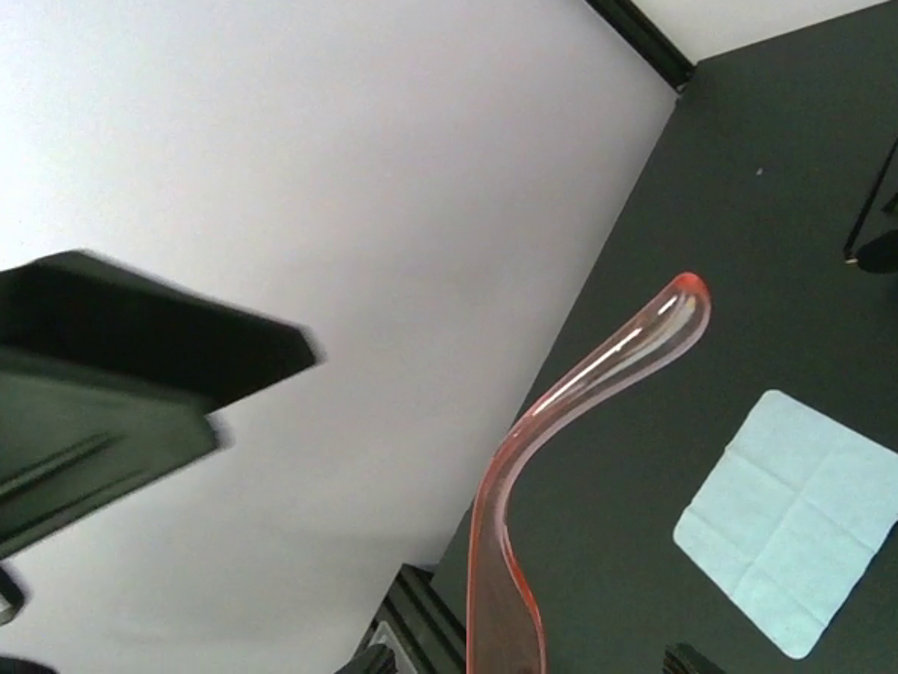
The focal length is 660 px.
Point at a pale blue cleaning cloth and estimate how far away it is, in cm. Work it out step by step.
Position in the image: (801, 500)
Endpoints: (734, 601), (849, 429)
Span in pixels = √((849 - 734)² + (601 - 429)²) = 207 px
Physical span ≈ 13.8 cm
Distance from the camera = focal length × physical span / span in pixels = 660 × 13.8 / 207 = 44.0 cm
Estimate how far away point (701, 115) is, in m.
0.768
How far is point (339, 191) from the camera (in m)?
0.704
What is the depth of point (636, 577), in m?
0.508
